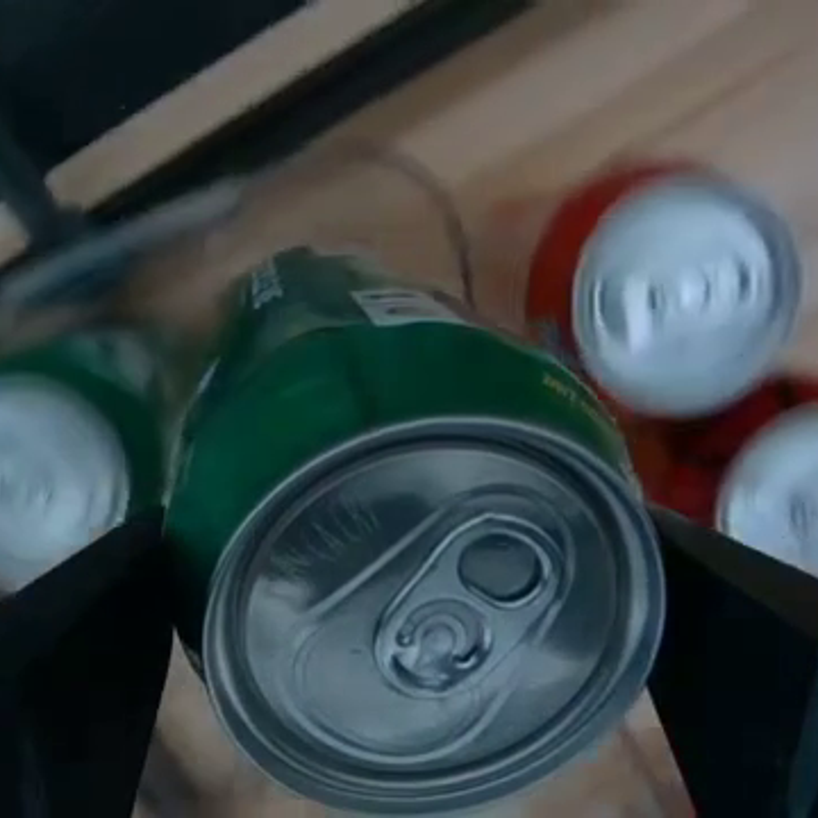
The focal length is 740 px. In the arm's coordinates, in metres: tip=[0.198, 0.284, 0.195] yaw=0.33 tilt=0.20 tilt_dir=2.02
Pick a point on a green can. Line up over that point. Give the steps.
Green can: at (410, 532)
Going straight down, the gripper lands at: (380, 544)
Offset right in the picture ~ 0.001 m
Offset up in the picture ~ 0.010 m
Picture right, in the arm's axes = (cos(yaw), sin(yaw)) = (cos(0.33), sin(0.33)) = (0.946, 0.324)
Picture up, in the arm's axes = (-sin(yaw), cos(yaw)) = (-0.324, 0.946)
Move = offset right * picture right + offset up * picture up = 0.001 * (0.946, 0.324) + 0.010 * (-0.324, 0.946) = (-0.002, 0.010) m
Target = tip + move = (0.198, 0.284) + (-0.002, 0.010) = (0.196, 0.294) m
Length of the move = sqrt((-0.002)**2 + 0.010**2) = 0.010 m
Lined up already (within 0.02 m)? 0.010 < 0.02, so yes
